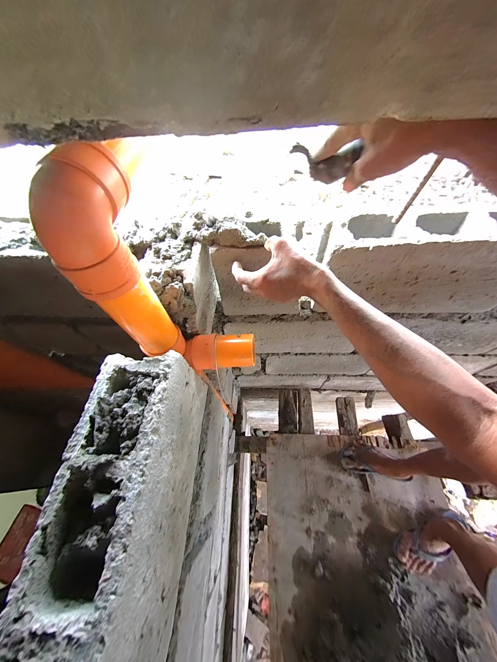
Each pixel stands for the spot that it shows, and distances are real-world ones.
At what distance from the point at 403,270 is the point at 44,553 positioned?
585mm

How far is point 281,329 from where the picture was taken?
23.29 inches

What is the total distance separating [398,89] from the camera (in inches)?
5.02

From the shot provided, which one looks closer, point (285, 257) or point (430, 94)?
point (430, 94)

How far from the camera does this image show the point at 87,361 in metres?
0.80

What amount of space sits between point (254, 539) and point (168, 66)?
2.94 meters

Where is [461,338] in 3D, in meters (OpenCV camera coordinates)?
(0.590, 0.021, 0.608)

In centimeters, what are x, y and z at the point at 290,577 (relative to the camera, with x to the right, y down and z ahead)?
(13.4, 78.6, 71.0)

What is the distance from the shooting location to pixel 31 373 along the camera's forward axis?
0.98 meters

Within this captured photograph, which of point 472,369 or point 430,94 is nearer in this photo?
point 430,94

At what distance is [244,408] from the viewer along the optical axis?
1.52 m

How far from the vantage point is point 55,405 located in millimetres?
1545

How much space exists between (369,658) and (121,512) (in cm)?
90.2

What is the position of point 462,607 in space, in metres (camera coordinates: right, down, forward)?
(0.625, 0.805, 0.647)

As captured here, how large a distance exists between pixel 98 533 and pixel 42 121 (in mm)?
326

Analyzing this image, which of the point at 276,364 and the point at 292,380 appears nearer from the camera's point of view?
the point at 276,364

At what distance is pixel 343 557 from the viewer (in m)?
0.70

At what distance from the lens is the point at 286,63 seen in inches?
4.75

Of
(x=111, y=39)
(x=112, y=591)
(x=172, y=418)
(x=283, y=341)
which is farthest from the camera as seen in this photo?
(x=283, y=341)

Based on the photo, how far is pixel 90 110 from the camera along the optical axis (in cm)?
13.9

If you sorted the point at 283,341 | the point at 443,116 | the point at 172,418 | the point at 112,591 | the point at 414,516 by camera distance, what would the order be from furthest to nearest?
1. the point at 414,516
2. the point at 283,341
3. the point at 172,418
4. the point at 112,591
5. the point at 443,116

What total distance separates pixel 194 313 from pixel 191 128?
251mm

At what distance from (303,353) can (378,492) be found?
1.873ft
